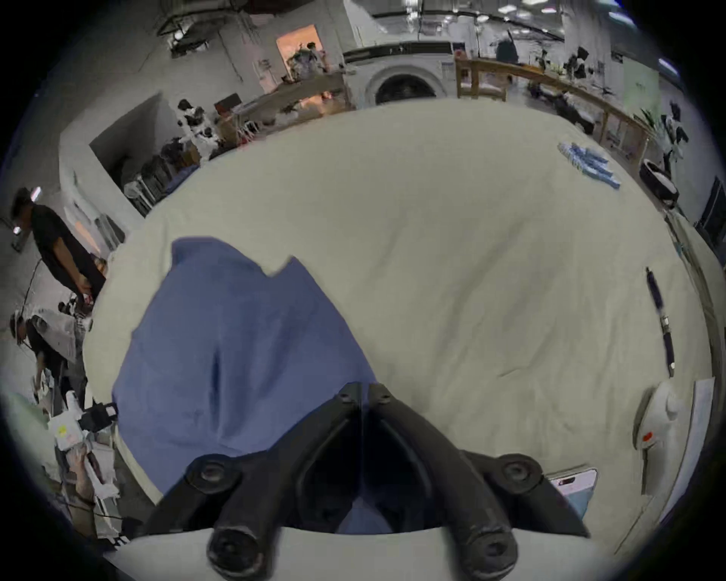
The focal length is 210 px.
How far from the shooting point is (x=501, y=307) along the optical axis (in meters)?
0.155

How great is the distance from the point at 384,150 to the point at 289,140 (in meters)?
0.411

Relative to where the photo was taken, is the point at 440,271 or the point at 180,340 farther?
the point at 180,340

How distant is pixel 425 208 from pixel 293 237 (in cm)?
16.6

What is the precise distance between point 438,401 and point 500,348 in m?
0.062

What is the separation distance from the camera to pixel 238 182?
1.491ft

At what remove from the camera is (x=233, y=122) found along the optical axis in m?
2.953

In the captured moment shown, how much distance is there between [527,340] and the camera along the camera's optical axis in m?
0.135

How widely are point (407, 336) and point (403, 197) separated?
0.579 feet

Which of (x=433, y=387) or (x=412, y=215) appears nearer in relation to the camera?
(x=433, y=387)

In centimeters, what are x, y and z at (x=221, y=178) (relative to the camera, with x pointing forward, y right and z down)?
(54.1, -46.0, -36.7)

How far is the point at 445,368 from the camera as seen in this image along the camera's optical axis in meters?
0.145

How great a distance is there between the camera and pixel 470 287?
17.1 centimetres

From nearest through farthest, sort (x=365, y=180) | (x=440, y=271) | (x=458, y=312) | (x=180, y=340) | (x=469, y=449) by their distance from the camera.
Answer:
1. (x=469, y=449)
2. (x=458, y=312)
3. (x=440, y=271)
4. (x=180, y=340)
5. (x=365, y=180)

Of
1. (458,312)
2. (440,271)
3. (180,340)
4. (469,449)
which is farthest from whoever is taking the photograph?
(180,340)

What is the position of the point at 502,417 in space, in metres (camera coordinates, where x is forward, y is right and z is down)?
(0.114, 0.099, 0.090)

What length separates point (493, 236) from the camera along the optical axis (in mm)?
191

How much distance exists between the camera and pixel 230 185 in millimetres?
462

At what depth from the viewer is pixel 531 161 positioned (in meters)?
0.247

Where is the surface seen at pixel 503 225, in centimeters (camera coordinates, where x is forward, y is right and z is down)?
(19.5, 15.2, -7.1)

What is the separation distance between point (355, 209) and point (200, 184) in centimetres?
76.6

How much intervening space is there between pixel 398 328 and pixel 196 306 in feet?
0.869

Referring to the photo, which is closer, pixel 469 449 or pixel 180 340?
pixel 469 449
